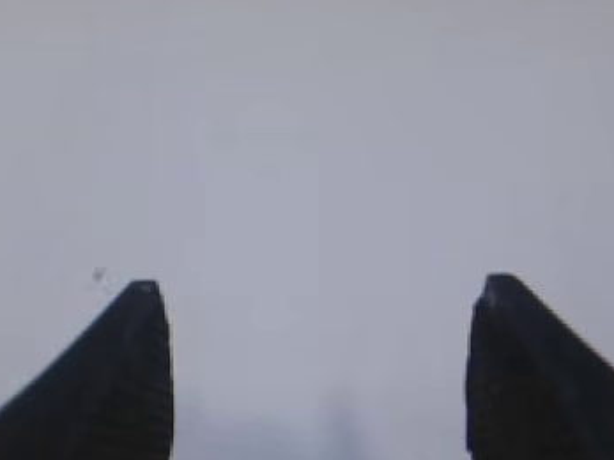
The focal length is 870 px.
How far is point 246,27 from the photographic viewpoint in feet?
1.43

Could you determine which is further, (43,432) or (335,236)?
(335,236)

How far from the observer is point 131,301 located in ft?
0.36

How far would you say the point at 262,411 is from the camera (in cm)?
34.0

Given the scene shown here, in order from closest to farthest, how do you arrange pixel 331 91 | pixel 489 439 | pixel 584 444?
1. pixel 584 444
2. pixel 489 439
3. pixel 331 91

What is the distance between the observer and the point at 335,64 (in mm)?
422

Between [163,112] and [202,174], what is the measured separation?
41mm

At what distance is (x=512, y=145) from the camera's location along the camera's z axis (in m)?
0.39

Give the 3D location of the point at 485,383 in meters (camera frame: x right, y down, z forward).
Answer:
(0.022, 0.019, 0.112)

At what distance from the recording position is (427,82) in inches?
16.30

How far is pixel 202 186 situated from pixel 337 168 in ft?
0.20

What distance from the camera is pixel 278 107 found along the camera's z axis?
1.347ft

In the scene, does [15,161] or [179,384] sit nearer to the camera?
[179,384]

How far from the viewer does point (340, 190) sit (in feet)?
1.27

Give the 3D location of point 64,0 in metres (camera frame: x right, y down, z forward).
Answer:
(-0.128, -0.121, 0.451)

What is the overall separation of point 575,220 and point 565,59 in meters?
0.09

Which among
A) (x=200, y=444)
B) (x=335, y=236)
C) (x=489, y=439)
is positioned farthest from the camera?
(x=335, y=236)

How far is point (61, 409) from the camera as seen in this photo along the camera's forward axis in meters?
0.09

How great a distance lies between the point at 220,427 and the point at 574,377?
0.26 metres

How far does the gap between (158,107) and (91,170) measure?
0.146 ft

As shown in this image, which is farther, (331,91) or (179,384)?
(331,91)

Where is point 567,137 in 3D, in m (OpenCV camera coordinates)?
(0.119, -0.043, 0.395)

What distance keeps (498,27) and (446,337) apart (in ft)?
0.56
